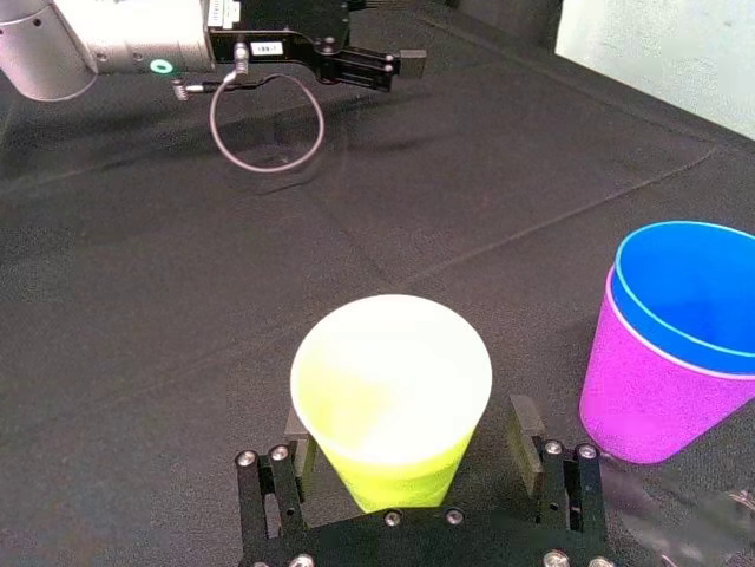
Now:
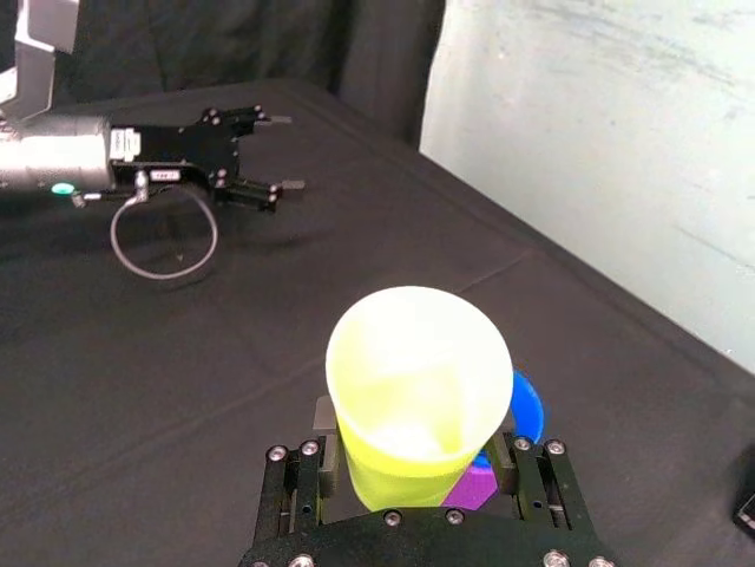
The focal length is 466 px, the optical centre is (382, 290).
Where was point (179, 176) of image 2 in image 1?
[282, 50]
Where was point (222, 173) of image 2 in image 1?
[330, 40]
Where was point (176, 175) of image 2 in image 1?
[278, 48]
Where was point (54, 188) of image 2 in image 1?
[153, 64]
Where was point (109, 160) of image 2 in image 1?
[206, 28]
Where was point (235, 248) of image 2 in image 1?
[344, 151]
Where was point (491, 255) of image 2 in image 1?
[661, 156]
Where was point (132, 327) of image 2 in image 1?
[232, 227]
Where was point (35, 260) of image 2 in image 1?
[143, 165]
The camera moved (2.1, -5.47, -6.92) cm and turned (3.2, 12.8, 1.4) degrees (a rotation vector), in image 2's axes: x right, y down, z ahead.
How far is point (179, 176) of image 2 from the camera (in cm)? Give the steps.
In image 1: (282, 50)
Lens distortion: small
Without the rotation = (282, 50) rotated by (-3.2, -12.8, -1.4) degrees = (164, 69)
Parallax in y = 69 - 176 = -107 px
Pixels from centre = 69 - 290 = -221 px
Depth = (focal length * move down - pixels from centre * move ahead) / parallax = (466 * (-5.47) - (-221) * (-6.92)) / (-107) = (-2549.02 - 1529.32) / (-107) = -4078.34 / (-107) = 38.1 cm
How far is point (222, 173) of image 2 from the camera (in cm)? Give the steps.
In image 1: (330, 40)
Lens distortion: small
Without the rotation = (330, 40) rotated by (-3.2, -12.8, -1.4) degrees = (217, 63)
Parallax in y = 63 - 173 = -110 px
Pixels from centre = 63 - 290 = -227 px
Depth = (focal length * move down - pixels from centre * move ahead) / parallax = (466 * (-5.47) - (-227) * (-6.92)) / (-110) = (-2549.02 - 1570.84) / (-110) = -4119.86 / (-110) = 37.5 cm
